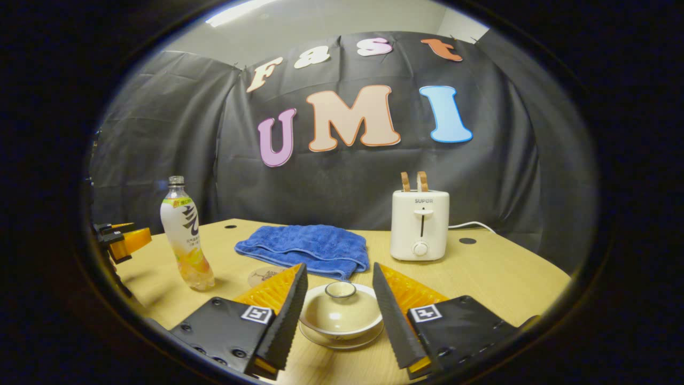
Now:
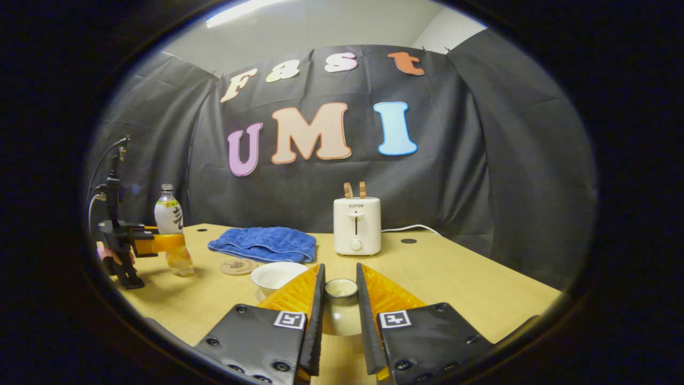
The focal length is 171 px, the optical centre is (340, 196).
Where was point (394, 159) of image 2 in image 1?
[447, 147]
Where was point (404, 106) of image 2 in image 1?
[451, 90]
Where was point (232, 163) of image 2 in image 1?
[264, 153]
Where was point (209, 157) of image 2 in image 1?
[239, 148]
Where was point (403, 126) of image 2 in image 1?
[455, 111]
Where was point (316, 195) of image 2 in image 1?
[361, 187]
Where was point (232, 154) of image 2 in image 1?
[263, 144]
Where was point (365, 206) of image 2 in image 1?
[434, 202]
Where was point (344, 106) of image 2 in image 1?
[387, 88]
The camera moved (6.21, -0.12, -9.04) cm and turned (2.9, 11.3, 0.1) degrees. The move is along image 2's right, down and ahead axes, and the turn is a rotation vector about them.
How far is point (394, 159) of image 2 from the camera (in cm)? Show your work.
Same point in image 1: (447, 147)
Lens distortion: too large to triangulate
Estimated depth ~ 71.3 cm
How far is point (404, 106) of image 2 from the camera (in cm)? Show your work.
Same point in image 1: (451, 90)
Lens distortion: too large to triangulate
Estimated depth ~ 68.9 cm
